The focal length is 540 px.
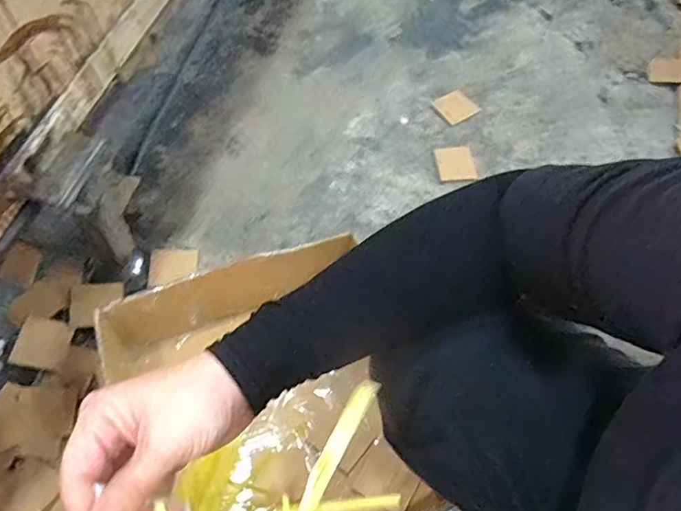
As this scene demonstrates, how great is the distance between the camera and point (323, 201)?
92.1 centimetres

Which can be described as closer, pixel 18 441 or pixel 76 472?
pixel 76 472

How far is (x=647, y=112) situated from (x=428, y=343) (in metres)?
0.895

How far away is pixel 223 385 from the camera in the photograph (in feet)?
1.036

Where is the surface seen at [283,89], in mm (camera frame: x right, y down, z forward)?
(-106, -303, 1060)

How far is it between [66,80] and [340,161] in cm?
44.2

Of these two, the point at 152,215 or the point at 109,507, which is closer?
the point at 109,507

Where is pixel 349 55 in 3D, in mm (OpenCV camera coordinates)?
(20, -379, 1099)

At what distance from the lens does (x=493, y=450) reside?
379 mm

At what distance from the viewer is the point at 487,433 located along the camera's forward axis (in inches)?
14.92

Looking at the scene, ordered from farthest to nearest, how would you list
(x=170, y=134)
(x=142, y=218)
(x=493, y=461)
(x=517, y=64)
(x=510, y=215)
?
(x=517, y=64) > (x=170, y=134) > (x=142, y=218) > (x=493, y=461) > (x=510, y=215)

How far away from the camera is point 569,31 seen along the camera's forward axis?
1.172m

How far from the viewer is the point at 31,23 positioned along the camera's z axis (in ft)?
1.955

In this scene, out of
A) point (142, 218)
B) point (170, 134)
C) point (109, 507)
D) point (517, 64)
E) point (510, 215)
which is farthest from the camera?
point (517, 64)

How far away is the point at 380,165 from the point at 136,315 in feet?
1.567

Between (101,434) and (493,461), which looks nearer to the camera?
(101,434)

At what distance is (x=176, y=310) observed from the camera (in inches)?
28.88

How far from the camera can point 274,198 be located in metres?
0.927

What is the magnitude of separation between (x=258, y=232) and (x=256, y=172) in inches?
5.25

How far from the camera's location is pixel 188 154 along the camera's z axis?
970 mm

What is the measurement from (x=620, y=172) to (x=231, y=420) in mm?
261

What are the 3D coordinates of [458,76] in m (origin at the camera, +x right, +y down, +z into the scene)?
(0.225, -0.331, 1.062)

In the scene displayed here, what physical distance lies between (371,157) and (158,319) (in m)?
0.462
